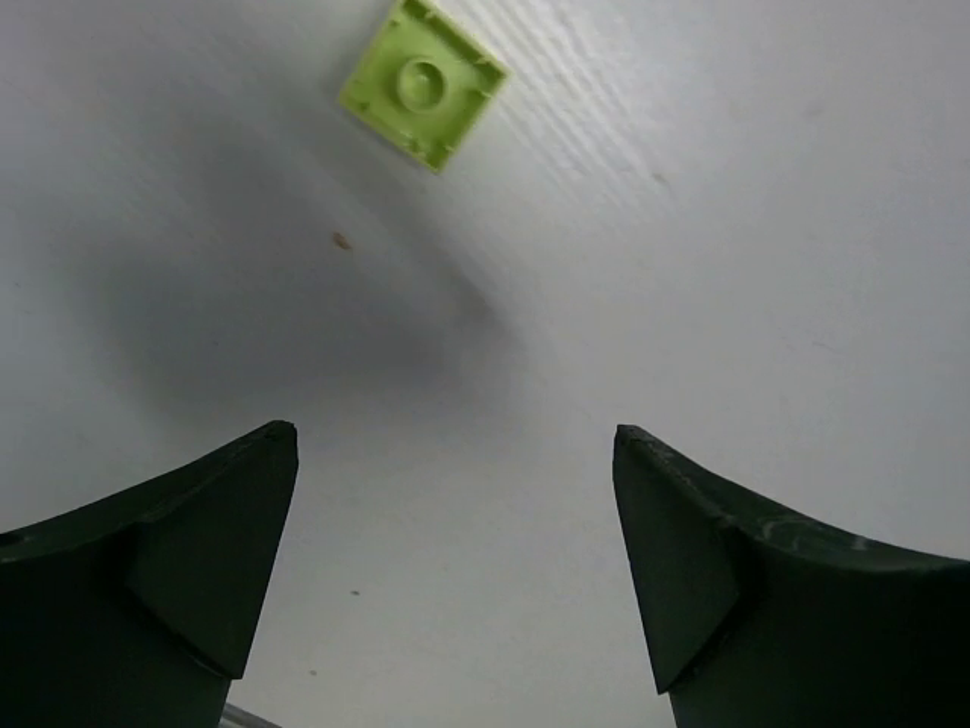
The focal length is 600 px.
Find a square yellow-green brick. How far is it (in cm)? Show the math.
Position in the image: (422, 82)
Edges: (384, 135), (459, 29)
Size in pixels = √((459 - 384)² + (135 - 29)²) = 130 px
Physical size ≈ 3.4 cm
Distance = focal length · physical size / size in pixels = 600 · 3.4 / 130 = 15.7 cm
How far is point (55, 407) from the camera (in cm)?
20.2
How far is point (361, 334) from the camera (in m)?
0.21
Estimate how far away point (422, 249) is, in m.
0.20
